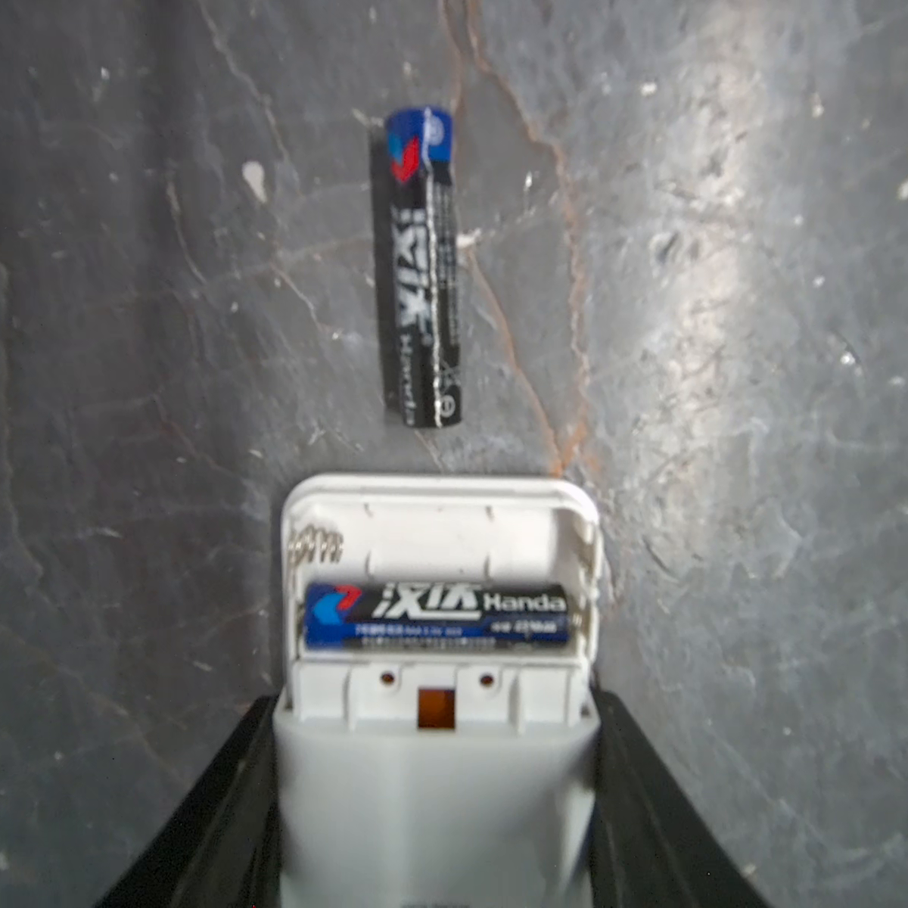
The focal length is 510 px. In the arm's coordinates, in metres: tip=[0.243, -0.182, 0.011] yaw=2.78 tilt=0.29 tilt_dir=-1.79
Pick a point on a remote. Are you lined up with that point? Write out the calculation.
Remote: at (433, 793)
Going straight down, the gripper lands at: (430, 732)
Gap right in the image: about 0.001 m
Gap up in the image: about 0.001 m
Image right, in the arm's axes = (cos(yaw), sin(yaw)) = (cos(2.78), sin(2.78)) = (-0.935, 0.354)
Image up, in the arm's axes = (-sin(yaw), cos(yaw)) = (-0.354, -0.935)
Move = gap right * image right + gap up * image up = 0.001 * (-0.935, 0.354) + 0.001 * (-0.354, -0.935) = (-0.001, -0.001) m
Target = tip + move = (0.243, -0.182) + (-0.001, -0.001) = (0.242, -0.183) m
Distance to move = sqrt((-0.001)^2 + (-0.001)^2) = 0.001 m
Lined up (within 0.02 m)? 0.001 < 0.02, so yes
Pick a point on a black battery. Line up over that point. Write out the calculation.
Black battery: at (418, 267)
Going straight down, the gripper lands at: (430, 732)
Gap right in the image: about -0.002 m
Gap up in the image: about 0.077 m
Image right, in the arm's axes = (cos(yaw), sin(yaw)) = (cos(2.78), sin(2.78)) = (-0.935, 0.354)
Image up, in the arm's axes = (-sin(yaw), cos(yaw)) = (-0.354, -0.935)
Move = gap right * image right + gap up * image up = -0.002 * (-0.935, 0.354) + 0.077 * (-0.354, -0.935) = (-0.025, -0.073) m
Target = tip + move = (0.243, -0.182) + (-0.025, -0.073) = (0.218, -0.255) m
Distance to move = sqrt((-0.025)^2 + (-0.073)^2) = 0.077 m
Lined up before moving (within 0.02 m)? 0.077 >= 0.02, so no
